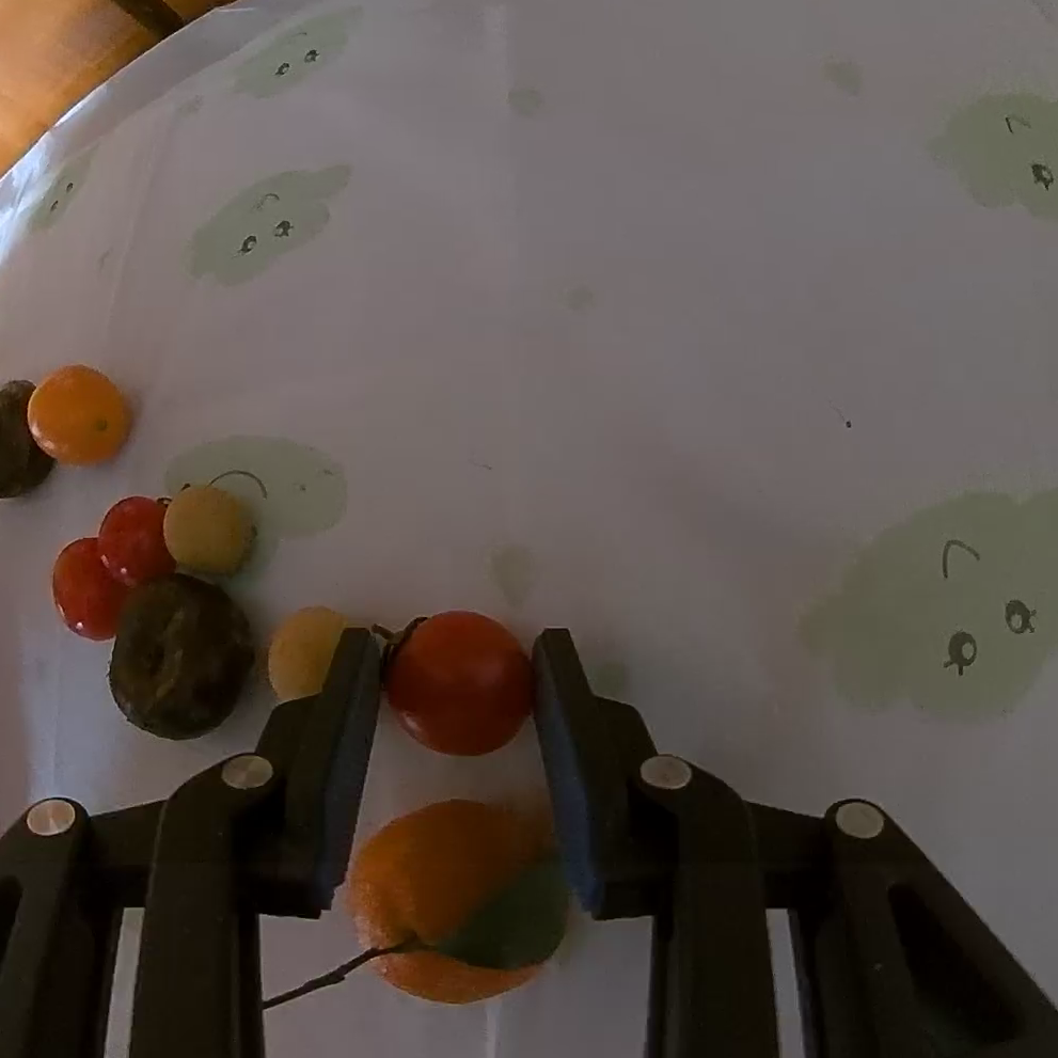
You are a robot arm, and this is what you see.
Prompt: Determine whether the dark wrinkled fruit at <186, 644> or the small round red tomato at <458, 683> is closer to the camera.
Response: The small round red tomato

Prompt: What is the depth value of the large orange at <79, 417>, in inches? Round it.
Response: 7 in

